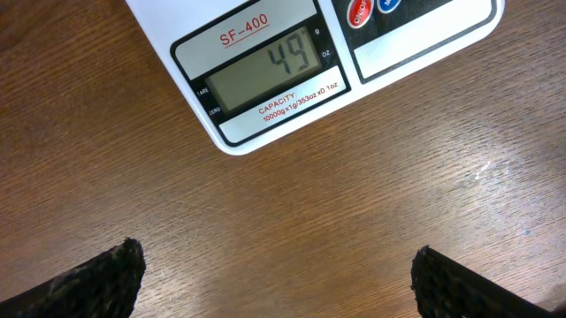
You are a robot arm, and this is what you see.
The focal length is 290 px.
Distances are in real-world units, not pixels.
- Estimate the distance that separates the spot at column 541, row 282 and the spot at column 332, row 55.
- ~21.8 centimetres
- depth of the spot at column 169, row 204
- ~17.6 centimetres
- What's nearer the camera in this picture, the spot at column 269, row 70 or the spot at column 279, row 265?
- The spot at column 269, row 70
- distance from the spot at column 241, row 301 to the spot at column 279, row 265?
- ~4.0 centimetres
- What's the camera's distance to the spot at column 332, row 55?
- ~13.4 centimetres
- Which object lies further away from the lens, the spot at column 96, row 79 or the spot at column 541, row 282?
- The spot at column 541, row 282
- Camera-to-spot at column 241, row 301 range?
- ~20.0 centimetres
